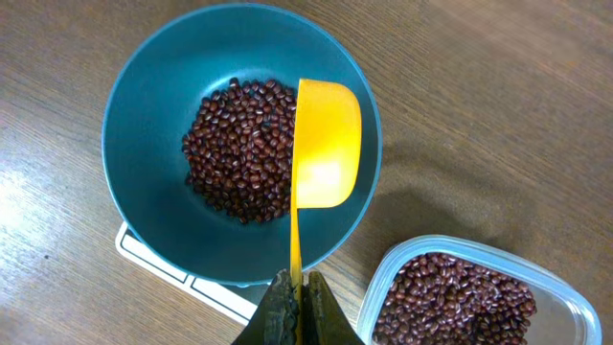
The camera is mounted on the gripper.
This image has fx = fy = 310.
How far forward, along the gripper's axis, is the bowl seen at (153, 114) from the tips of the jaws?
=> 0.142 m.
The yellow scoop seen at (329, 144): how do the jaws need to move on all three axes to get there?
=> Right by 0.010 m; up by 0.030 m; forward by 0.044 m.
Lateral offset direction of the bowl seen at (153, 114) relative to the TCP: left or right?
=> Left.
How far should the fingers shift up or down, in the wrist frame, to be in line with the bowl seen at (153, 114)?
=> Up by 0.017 m.
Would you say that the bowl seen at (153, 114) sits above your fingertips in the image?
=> Yes.
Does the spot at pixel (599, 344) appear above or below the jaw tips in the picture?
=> Below.
